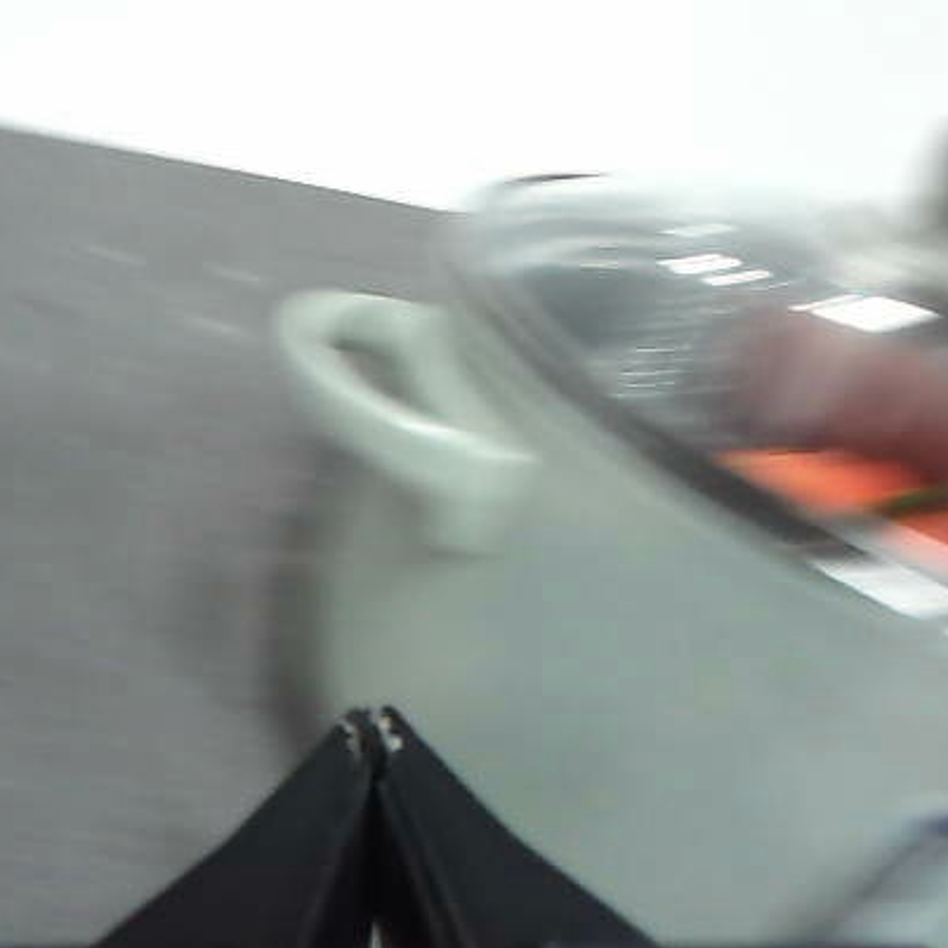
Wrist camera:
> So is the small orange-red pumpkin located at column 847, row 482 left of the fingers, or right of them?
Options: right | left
right
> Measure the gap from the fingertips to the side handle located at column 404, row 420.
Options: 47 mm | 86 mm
86 mm
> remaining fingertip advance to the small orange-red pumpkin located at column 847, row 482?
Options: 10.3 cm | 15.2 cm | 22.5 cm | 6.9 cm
15.2 cm
